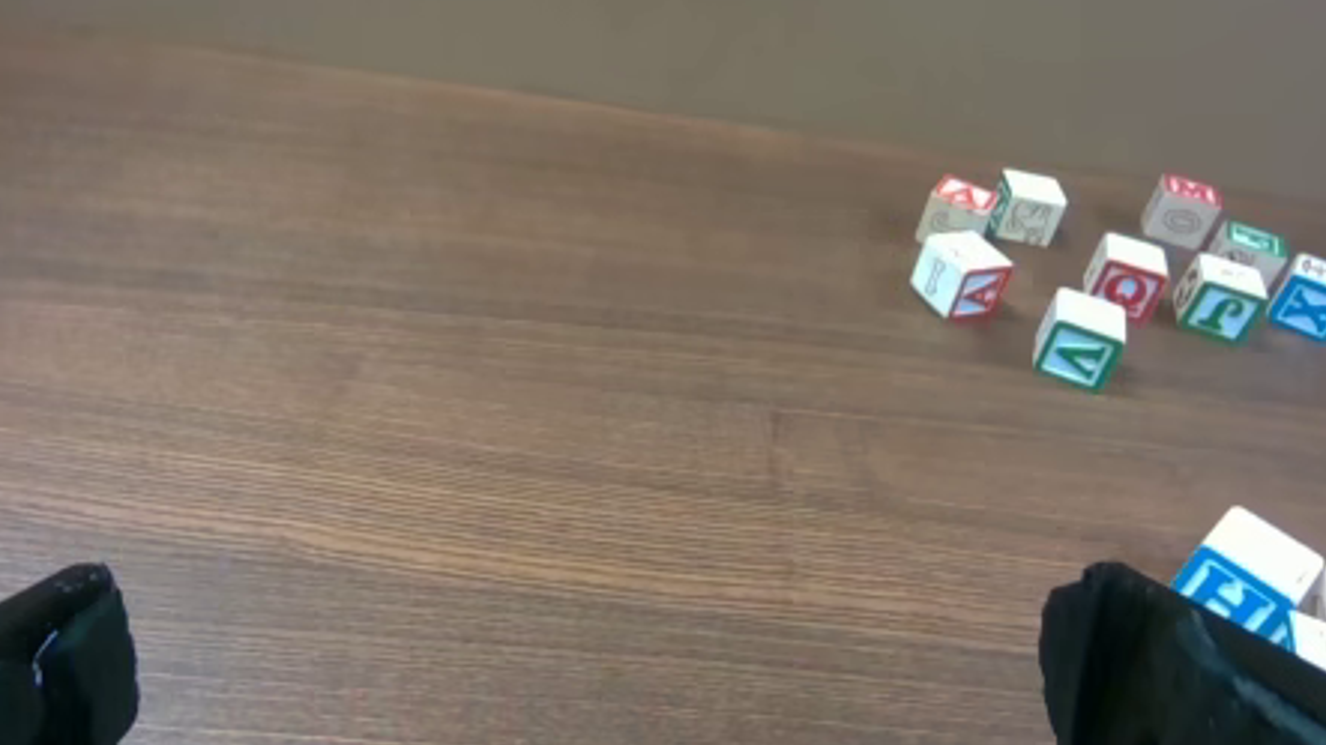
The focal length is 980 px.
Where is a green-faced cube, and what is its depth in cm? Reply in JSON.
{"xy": [1222, 288], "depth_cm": 46.9}
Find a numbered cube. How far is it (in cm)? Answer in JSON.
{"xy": [1249, 572], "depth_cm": 30.5}
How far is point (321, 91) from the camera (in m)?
0.57
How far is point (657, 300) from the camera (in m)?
0.44
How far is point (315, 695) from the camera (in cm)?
25.9
